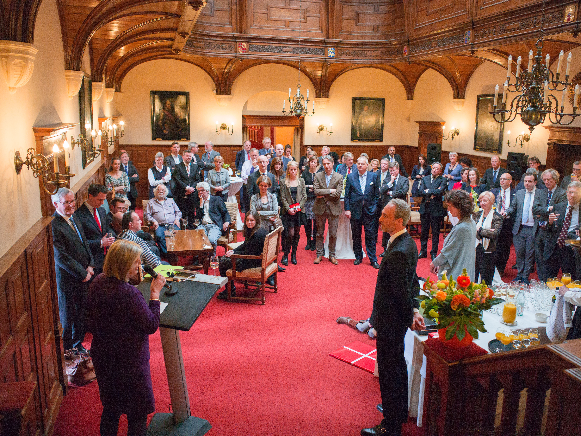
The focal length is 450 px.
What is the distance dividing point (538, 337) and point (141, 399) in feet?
9.02

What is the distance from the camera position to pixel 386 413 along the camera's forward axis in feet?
11.0

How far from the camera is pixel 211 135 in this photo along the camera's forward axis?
1383 centimetres

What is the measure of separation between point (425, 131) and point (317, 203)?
25.6 feet

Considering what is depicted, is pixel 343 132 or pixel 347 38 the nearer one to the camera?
pixel 347 38

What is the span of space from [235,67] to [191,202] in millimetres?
5790

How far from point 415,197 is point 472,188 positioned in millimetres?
3087

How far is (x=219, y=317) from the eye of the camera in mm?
5747

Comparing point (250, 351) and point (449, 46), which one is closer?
point (250, 351)

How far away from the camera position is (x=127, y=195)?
9347mm

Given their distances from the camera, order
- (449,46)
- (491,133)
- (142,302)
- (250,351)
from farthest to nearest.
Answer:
(491,133), (449,46), (250,351), (142,302)

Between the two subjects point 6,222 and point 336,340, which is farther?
point 336,340

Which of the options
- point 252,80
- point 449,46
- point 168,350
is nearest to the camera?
point 168,350

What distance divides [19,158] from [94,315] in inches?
54.4

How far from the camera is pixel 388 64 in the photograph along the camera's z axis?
1391cm

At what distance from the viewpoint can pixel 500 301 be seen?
301 cm

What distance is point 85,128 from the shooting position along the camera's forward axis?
7.22 meters

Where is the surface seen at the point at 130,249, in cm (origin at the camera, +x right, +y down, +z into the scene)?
(-98, 19, 280)

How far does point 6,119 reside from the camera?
315cm

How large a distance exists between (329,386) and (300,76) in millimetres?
11463

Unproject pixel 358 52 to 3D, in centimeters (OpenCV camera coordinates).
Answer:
(177, -433, 1186)

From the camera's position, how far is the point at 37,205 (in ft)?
13.0

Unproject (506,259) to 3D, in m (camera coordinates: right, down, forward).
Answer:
(3.44, 0.66, 7.19)
